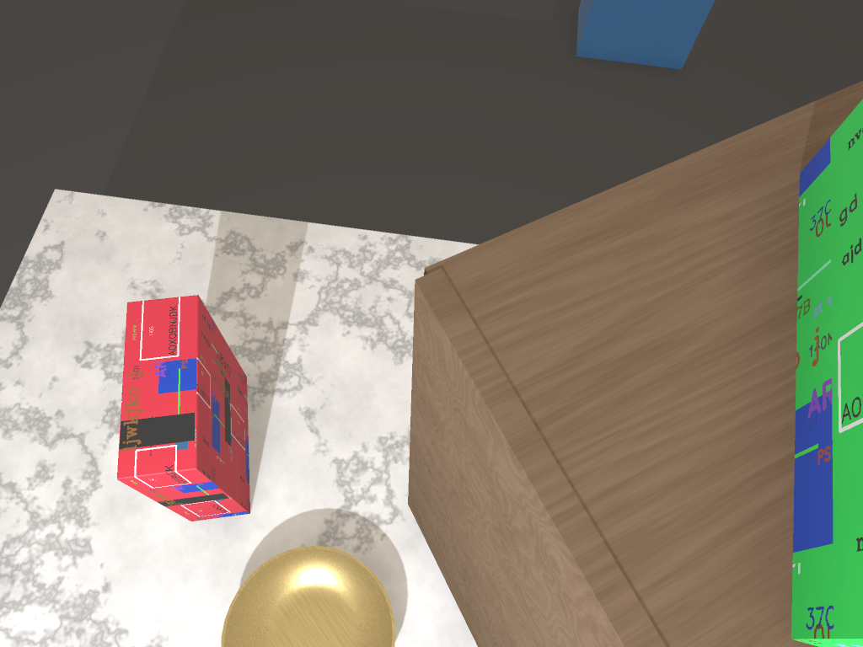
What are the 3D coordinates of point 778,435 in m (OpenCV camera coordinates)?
(0.132, 0.043, 0.256)

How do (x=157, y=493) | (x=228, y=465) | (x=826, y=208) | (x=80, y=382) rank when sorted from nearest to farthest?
1. (x=826, y=208)
2. (x=157, y=493)
3. (x=228, y=465)
4. (x=80, y=382)

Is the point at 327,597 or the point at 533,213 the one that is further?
the point at 533,213

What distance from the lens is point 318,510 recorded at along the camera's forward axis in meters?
0.73

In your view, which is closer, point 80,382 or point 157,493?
point 157,493

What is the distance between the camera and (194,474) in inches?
21.59

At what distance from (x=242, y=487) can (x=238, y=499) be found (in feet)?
0.08

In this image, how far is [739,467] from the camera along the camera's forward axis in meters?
0.25

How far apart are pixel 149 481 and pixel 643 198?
449 millimetres

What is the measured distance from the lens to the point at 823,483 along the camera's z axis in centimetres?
22.8

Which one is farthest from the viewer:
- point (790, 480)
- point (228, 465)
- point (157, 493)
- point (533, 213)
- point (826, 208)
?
point (533, 213)

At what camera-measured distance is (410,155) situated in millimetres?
1846

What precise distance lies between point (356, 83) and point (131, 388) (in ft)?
5.19

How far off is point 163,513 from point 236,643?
0.528 ft

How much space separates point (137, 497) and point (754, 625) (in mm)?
662

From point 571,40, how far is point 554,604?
206.4cm

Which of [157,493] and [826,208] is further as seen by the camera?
[157,493]

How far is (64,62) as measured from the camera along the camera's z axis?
1.94 m

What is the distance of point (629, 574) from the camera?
0.23m

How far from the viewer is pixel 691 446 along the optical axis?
253 mm

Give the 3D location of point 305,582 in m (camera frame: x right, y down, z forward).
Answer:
(-0.129, 0.266, 0.688)

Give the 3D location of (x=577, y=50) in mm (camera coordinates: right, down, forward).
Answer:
(439, -821, 2012)

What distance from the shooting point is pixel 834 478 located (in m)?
0.22
